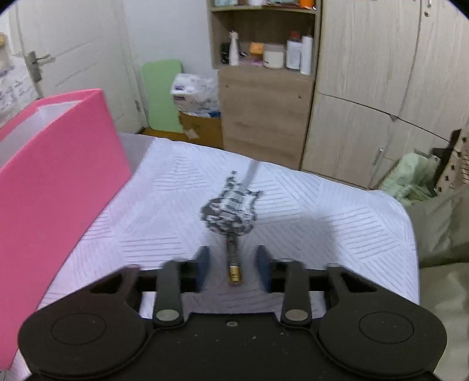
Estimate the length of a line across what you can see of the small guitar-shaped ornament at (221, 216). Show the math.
Real size: about 5.0 cm
Endpoints: (201, 211), (253, 224)
Size in pixels = sqrt((253 - 201)^2 + (224 - 211)^2) = 54 px
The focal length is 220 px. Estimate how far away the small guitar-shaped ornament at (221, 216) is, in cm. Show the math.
Distance from the camera = focal length * real size / size in pixels = 220 * 5.0 / 54 = 20.4 cm
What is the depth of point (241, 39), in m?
0.913
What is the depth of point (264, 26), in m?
0.864
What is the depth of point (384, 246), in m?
0.165
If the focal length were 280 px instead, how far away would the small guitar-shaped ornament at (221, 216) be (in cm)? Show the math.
Distance from the camera = focal length * real size / size in pixels = 280 * 5.0 / 54 = 25.9 cm
